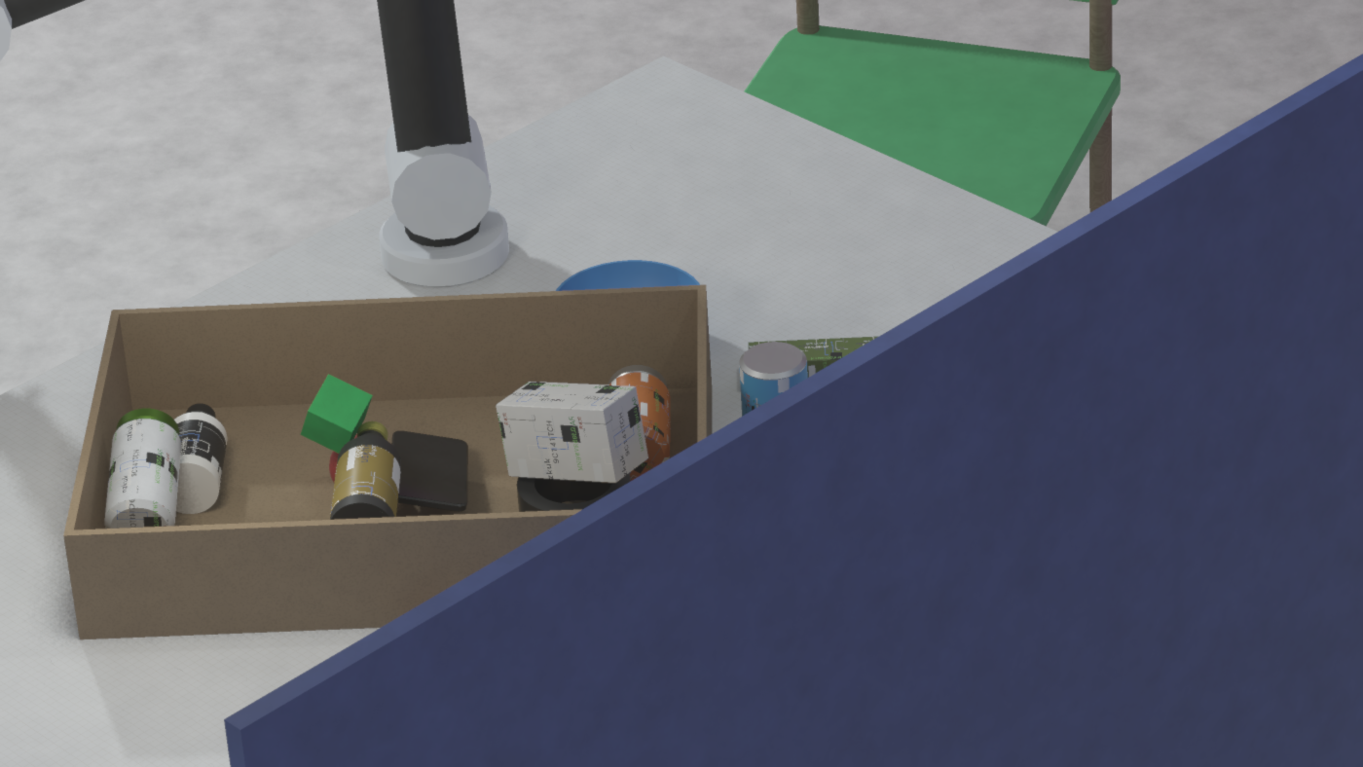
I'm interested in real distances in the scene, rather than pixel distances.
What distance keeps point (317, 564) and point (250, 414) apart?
397 millimetres

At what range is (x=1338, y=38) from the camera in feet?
21.084

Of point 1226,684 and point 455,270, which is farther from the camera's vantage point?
point 455,270

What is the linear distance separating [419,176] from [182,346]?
0.330 meters

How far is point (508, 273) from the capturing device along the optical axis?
4.704 metres

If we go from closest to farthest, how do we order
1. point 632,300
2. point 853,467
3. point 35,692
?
point 853,467 < point 35,692 < point 632,300

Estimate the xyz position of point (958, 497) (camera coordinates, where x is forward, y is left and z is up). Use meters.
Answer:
(3.925, -0.246, -0.102)

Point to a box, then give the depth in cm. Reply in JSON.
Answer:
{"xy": [571, 431], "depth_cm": 421.2}

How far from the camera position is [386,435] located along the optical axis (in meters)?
4.280

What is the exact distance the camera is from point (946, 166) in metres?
5.254

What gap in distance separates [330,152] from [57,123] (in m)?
0.423

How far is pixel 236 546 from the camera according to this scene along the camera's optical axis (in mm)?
4121

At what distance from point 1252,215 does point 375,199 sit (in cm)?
229.4

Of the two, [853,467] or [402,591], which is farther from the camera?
[402,591]

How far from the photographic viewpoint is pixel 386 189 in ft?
20.341

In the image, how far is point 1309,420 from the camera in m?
4.299

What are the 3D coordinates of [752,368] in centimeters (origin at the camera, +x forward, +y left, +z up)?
(429.3, -6.9, 1.5)

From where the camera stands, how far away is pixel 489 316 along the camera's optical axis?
4.444 meters
